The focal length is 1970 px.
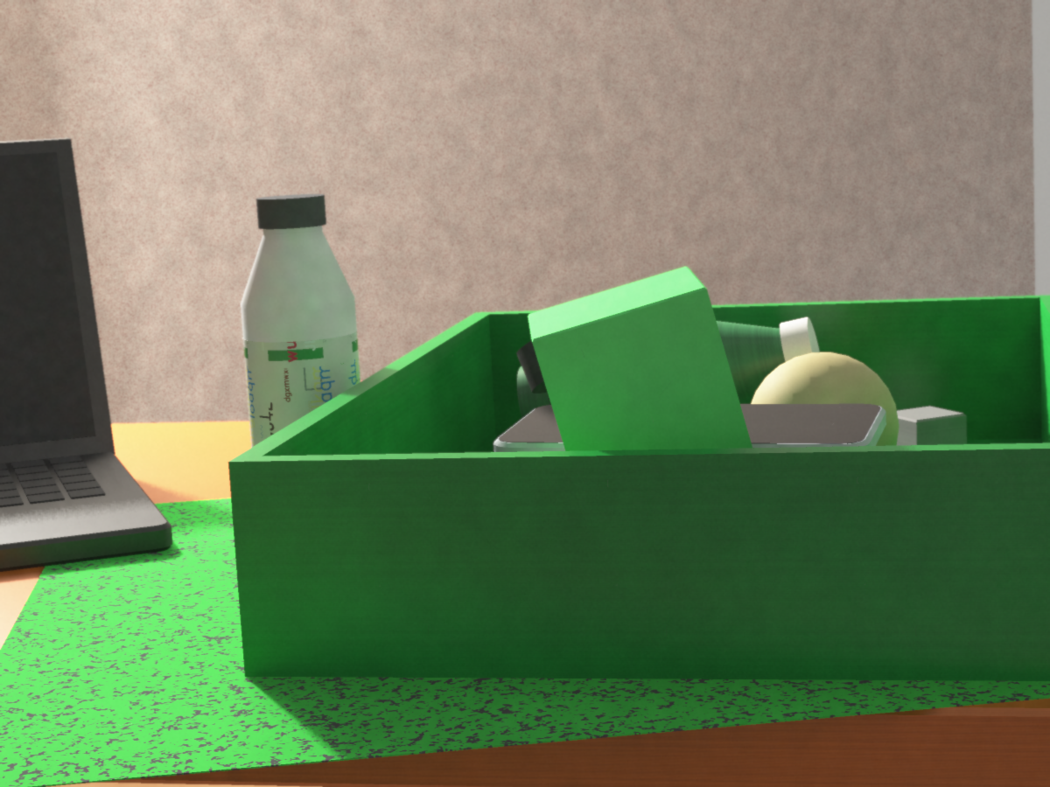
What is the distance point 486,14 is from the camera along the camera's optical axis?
15.297 ft

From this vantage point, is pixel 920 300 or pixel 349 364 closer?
pixel 349 364

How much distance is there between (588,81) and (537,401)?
4.023 meters

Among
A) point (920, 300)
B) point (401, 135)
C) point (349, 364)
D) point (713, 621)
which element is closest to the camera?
point (713, 621)

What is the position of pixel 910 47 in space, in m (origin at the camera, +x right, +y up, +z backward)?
(1.105, 0.992, -5.639)

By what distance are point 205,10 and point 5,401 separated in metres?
3.276

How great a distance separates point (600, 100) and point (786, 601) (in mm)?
4356

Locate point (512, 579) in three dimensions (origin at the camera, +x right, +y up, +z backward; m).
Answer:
(-0.004, -0.061, -0.649)

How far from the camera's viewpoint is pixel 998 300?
3.242ft

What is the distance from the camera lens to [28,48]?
12.933 feet

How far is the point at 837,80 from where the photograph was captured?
5.458 metres

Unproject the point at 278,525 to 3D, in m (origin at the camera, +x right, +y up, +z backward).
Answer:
(-0.083, -0.044, -0.661)

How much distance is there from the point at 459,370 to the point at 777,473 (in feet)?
1.183

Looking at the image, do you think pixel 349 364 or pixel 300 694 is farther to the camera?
pixel 349 364

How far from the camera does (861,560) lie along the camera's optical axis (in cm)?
62.7

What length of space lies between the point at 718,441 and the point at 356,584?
0.133m

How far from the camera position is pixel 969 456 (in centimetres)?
61.5

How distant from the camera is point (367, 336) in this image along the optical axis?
452.8 centimetres

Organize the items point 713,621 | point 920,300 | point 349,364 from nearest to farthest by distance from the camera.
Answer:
point 713,621 → point 349,364 → point 920,300

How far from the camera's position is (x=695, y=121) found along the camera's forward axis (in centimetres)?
512.7

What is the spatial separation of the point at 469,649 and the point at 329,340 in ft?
0.769

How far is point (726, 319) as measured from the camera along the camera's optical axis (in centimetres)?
101.5
